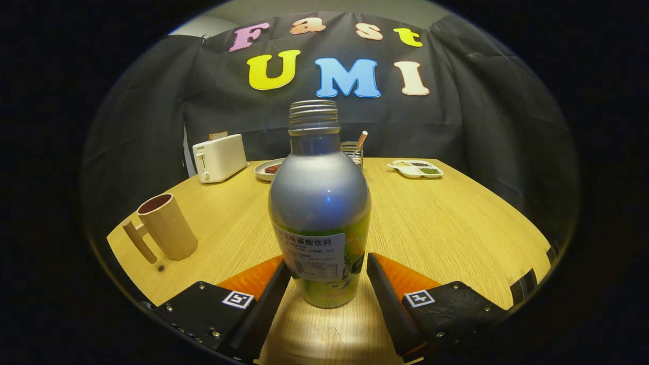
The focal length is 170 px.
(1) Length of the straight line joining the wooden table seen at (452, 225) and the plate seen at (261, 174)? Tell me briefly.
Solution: Close to 49.5 cm.
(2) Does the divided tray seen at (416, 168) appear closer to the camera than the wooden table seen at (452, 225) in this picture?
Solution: No.
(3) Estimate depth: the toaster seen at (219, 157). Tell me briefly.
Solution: Roughly 51.2 cm from the viewpoint.
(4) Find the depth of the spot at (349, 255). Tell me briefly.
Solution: Maybe 9.7 cm.
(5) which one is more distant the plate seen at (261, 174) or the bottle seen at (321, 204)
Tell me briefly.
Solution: It's the plate.
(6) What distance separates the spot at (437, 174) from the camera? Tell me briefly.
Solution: It's roughly 41.8 cm from the lens.
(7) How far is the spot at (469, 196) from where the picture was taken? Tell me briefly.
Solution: Roughly 30.0 cm from the viewpoint.
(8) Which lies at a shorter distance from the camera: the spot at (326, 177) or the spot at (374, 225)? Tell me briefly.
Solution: The spot at (326, 177) is nearer the lens.
